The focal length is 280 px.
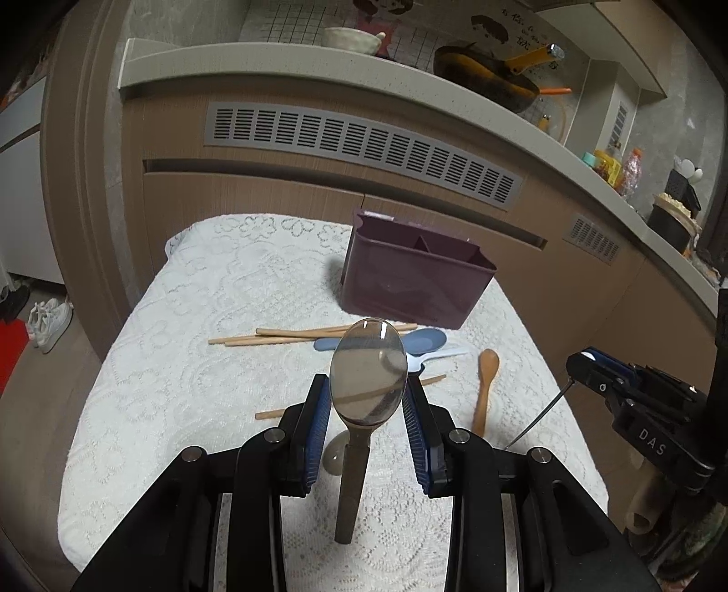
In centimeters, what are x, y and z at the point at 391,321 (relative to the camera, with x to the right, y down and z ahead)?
(3.6, 1.8, 36.8)

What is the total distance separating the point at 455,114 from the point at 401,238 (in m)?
0.241

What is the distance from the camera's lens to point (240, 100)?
33.1 centimetres

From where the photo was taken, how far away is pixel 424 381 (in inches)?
11.85

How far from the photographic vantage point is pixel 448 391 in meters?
0.300

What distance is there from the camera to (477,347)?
1.224ft

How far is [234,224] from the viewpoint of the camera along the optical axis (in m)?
0.446

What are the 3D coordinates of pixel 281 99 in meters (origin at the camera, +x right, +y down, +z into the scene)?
(-0.133, -0.333, 0.343)

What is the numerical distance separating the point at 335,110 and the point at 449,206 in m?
0.279

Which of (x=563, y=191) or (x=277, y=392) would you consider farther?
(x=563, y=191)

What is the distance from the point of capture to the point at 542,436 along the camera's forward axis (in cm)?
27.1

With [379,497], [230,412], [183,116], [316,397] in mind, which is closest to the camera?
[316,397]

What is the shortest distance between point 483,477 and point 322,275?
0.373 m

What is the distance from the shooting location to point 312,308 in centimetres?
34.7

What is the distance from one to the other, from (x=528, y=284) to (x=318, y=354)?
592 millimetres

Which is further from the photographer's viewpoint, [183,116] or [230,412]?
[183,116]

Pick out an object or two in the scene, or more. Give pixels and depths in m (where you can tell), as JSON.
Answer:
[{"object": "metal spoon", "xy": [369, 369], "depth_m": 0.127}, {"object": "lace-covered table", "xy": [205, 328]}]

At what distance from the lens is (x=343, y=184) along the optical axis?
18.21 inches
